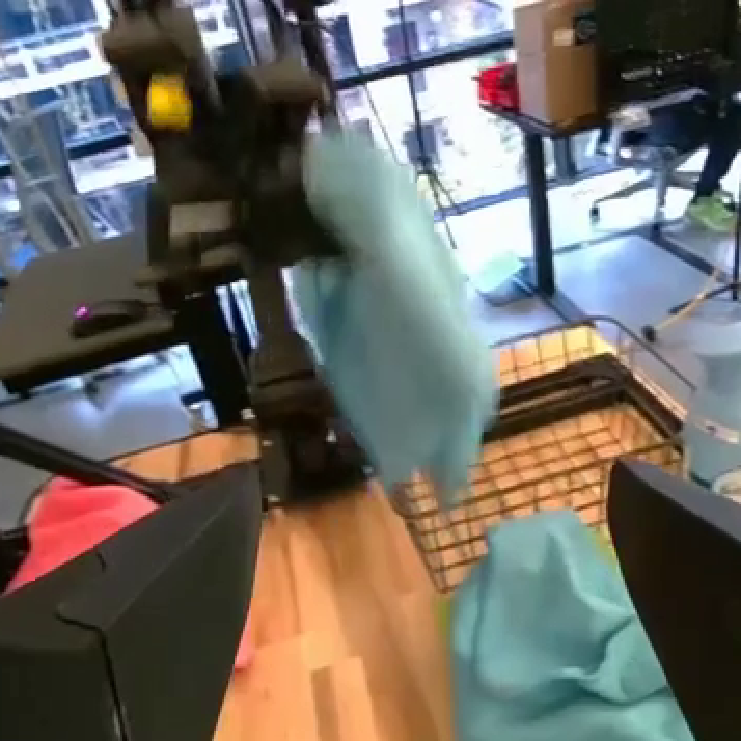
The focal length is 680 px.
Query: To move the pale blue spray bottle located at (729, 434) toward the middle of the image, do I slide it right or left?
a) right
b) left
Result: b
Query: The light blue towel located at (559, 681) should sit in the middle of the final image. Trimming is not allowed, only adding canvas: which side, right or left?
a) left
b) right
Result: b
